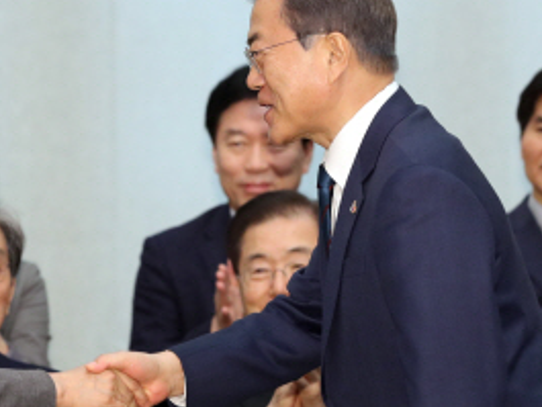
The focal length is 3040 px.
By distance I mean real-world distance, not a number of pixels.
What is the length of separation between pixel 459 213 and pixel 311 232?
2606 mm

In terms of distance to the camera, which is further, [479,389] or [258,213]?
[258,213]

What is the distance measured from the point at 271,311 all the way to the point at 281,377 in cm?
14

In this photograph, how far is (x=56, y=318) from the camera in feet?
32.8

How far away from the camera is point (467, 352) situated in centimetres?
416

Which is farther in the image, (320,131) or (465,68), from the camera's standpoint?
(465,68)

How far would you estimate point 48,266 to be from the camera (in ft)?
32.7

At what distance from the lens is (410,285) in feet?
13.8

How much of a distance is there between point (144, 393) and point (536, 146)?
347 centimetres

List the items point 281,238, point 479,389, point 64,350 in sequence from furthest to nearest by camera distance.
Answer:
point 64,350 > point 281,238 > point 479,389

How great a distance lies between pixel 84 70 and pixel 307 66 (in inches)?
204

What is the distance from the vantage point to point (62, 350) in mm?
9972

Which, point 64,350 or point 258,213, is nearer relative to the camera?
point 258,213

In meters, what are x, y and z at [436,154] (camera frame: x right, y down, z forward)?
(0.24, -0.07, 4.39)

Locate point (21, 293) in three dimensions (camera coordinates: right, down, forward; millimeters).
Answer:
(-693, 250, 8428)

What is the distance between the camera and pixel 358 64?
15.6 ft

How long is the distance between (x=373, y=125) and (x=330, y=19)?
23 cm

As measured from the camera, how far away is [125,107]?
9968mm

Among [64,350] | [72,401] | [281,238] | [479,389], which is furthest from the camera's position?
[64,350]

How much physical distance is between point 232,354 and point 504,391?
1229 millimetres

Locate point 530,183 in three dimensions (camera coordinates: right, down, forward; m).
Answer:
(0.80, -0.06, 9.40)

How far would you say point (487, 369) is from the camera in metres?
4.17

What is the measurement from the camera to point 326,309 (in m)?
4.61
